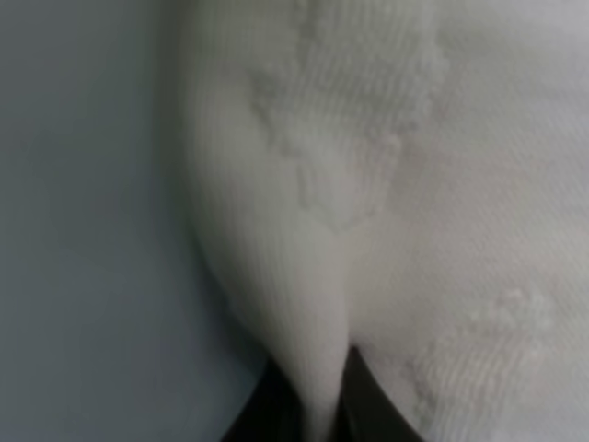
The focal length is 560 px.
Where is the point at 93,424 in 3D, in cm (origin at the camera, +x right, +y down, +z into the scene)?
(-4.7, 4.6, 13.0)

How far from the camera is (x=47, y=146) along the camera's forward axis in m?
0.115

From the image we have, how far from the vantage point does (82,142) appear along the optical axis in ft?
0.379

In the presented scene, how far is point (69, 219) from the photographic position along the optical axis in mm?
119

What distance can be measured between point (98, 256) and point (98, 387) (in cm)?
3.1

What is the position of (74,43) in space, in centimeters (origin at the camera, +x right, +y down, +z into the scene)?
(-4.4, -3.5, 11.2)

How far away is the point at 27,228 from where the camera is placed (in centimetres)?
11.9

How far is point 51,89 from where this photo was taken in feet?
0.370

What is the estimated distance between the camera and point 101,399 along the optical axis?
12.8 cm

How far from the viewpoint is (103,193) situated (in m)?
0.118

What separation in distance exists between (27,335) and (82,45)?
6.3 cm

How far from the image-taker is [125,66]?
0.370ft

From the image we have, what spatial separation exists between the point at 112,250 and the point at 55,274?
13mm

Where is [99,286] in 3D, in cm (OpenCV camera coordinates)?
(-4.3, 1.4, 12.3)

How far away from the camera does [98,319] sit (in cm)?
12.4

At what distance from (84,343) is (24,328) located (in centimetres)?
1.3
